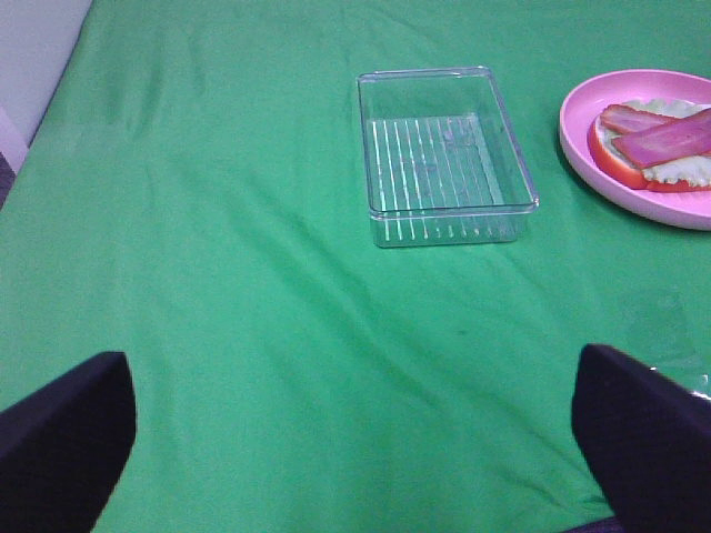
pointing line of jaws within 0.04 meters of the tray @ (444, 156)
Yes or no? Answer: No.
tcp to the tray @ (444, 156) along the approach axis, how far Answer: 42.5 centimeters.
